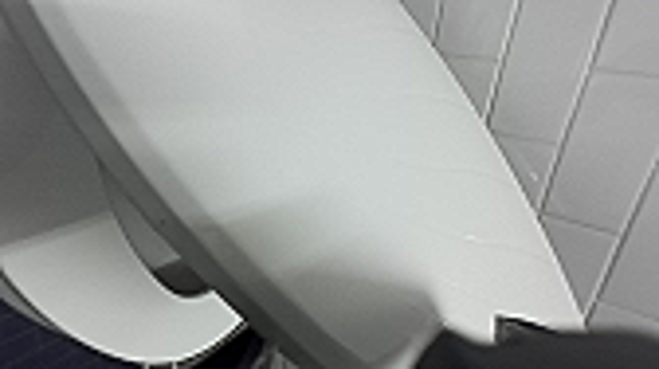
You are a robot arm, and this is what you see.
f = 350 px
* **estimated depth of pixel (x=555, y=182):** 37 centimeters.
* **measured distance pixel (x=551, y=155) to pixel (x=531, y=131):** 3 centimeters.
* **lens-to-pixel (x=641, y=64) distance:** 30 centimeters.
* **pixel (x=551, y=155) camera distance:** 36 centimeters.
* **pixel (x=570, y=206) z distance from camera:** 37 centimeters.
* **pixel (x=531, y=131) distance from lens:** 37 centimeters.
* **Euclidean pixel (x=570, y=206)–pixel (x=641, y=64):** 14 centimeters.
